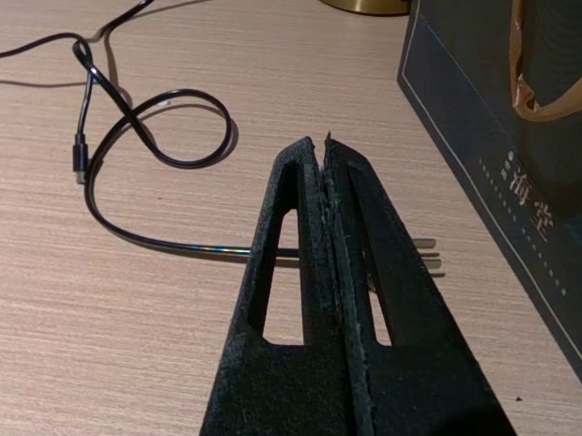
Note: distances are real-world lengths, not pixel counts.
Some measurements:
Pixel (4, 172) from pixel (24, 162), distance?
0.013 metres.
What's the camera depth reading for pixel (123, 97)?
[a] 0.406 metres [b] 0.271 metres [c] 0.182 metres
[a]
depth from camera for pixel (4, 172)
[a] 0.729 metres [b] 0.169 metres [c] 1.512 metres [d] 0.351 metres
[d]
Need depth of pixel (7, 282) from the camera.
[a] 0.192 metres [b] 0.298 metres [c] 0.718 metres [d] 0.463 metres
[b]
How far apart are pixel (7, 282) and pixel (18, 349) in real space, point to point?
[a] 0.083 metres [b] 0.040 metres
[b]
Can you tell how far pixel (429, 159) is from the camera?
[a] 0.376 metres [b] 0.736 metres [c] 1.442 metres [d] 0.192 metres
[a]
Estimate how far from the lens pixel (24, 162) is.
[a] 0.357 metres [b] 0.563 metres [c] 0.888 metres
[a]
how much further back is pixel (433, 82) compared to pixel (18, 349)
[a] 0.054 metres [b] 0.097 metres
[b]
